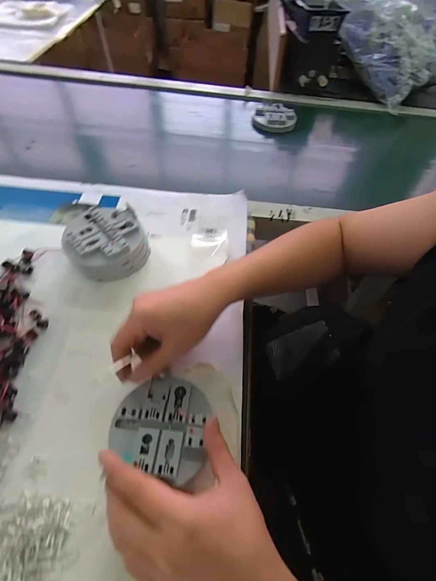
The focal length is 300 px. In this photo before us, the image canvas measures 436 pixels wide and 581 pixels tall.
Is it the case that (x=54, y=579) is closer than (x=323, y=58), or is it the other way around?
(x=54, y=579)

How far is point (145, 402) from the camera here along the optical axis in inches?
13.02

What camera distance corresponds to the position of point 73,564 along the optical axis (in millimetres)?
283

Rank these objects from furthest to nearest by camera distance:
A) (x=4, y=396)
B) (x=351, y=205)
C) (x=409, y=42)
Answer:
1. (x=351, y=205)
2. (x=409, y=42)
3. (x=4, y=396)

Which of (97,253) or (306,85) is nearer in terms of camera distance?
(97,253)

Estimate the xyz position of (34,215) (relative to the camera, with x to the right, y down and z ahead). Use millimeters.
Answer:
(-303, -128, 507)

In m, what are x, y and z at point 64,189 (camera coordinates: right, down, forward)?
(-0.266, -0.178, 0.523)

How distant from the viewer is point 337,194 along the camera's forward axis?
44.14 inches

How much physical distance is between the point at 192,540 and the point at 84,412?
171 millimetres

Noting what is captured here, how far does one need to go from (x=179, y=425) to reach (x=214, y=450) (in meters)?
0.04

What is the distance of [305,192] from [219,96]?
20.43 inches

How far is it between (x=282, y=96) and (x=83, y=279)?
2.222 feet

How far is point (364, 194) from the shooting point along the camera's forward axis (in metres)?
1.10

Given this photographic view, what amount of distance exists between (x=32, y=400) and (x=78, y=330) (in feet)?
0.28

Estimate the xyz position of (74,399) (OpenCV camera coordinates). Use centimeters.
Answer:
(-15.6, 11.7, 34.8)

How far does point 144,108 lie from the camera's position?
2.654ft

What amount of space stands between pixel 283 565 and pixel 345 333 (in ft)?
1.04

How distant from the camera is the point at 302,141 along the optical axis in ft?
2.79

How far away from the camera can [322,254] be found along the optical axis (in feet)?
1.23

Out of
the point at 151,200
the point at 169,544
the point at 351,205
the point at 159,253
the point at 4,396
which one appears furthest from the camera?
the point at 351,205

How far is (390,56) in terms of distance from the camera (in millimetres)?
702

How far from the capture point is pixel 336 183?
3.520 ft

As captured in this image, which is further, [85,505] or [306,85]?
[306,85]
